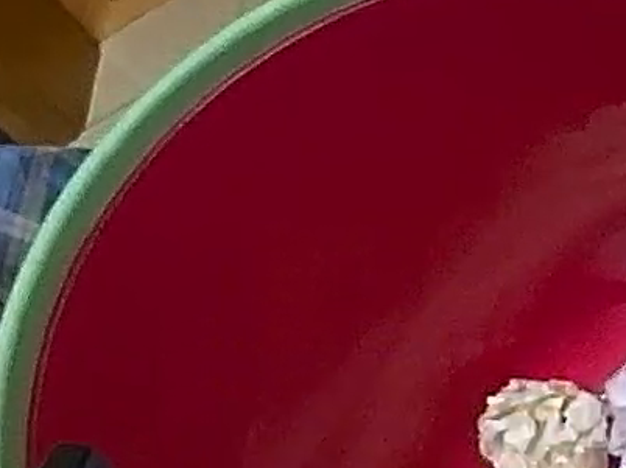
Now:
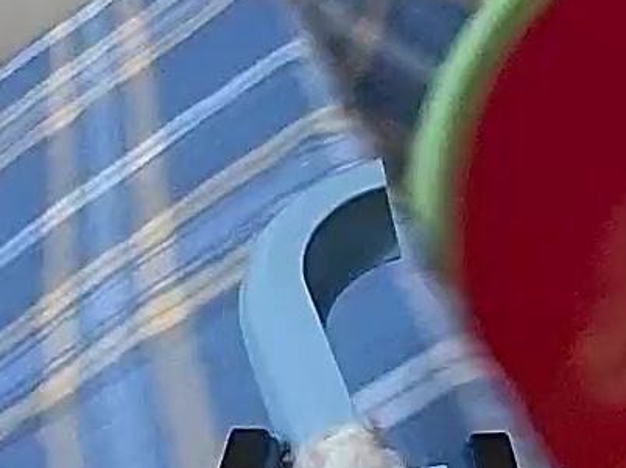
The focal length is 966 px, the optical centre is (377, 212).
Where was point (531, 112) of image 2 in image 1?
[103, 333]
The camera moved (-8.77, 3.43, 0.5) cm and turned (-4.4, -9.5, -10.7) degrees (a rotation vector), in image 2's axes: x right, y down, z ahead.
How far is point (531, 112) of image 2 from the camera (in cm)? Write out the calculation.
Same point in image 1: (103, 333)
Lens distortion: too large to triangulate
Estimated depth ≈ 29.8 cm
